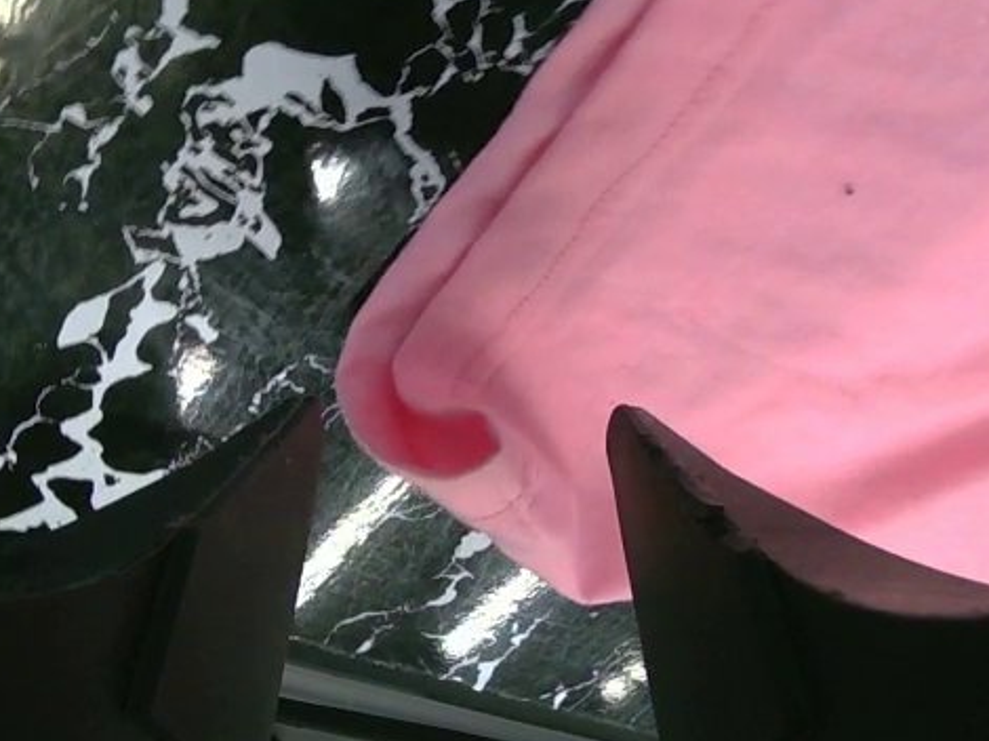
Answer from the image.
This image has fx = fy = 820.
To grasp the pink cloth @ (811, 205), the jaws have to slide right.
